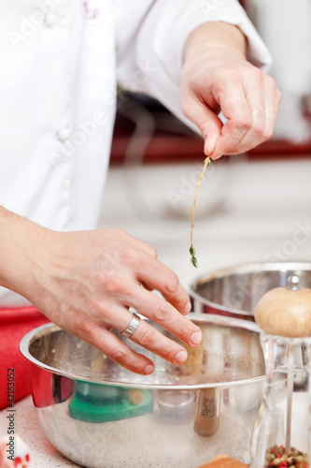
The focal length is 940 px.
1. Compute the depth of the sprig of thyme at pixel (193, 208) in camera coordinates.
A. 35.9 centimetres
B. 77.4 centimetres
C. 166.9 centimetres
B.
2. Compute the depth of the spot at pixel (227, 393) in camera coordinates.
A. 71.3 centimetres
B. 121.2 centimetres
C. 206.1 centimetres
A.
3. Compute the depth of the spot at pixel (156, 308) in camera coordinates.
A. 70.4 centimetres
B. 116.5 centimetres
A.
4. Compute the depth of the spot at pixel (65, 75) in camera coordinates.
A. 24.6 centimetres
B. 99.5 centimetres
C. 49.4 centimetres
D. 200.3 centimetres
B.
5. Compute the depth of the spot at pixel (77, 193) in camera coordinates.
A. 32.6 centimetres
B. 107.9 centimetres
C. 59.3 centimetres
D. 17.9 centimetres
B.
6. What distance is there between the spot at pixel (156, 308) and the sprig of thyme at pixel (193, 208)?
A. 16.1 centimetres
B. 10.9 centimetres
B.
